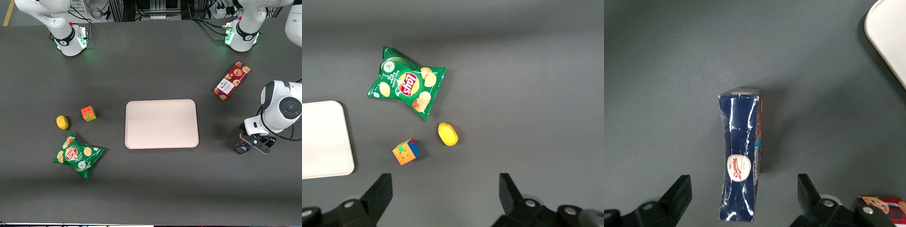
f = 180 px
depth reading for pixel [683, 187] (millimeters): 134
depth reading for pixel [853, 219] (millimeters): 95
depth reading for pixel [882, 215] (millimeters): 91
